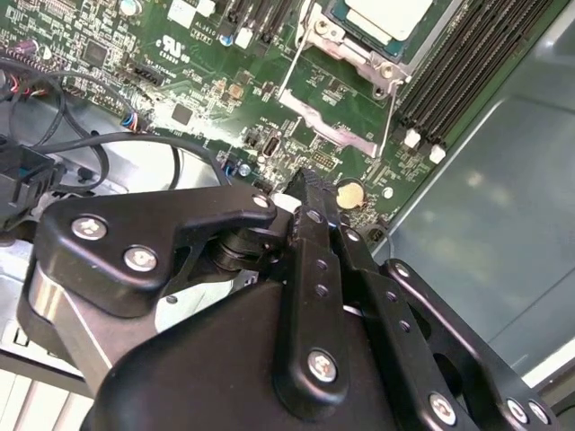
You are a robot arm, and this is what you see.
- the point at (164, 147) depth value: 25 cm
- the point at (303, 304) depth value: 7 cm
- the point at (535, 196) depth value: 16 cm
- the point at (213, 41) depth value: 21 cm
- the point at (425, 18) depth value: 20 cm
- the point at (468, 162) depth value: 22 cm
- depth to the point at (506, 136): 20 cm
